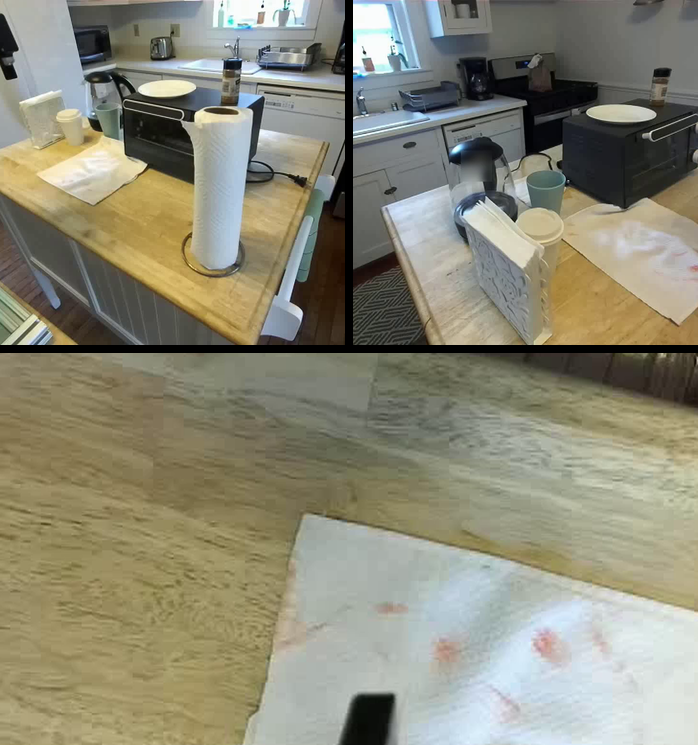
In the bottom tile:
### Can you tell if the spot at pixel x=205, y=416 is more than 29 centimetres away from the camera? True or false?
true

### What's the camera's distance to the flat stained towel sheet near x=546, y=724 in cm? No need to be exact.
~48 centimetres

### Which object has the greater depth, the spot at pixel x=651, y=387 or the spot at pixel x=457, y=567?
the spot at pixel x=651, y=387

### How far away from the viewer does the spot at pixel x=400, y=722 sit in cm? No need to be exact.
~49 centimetres

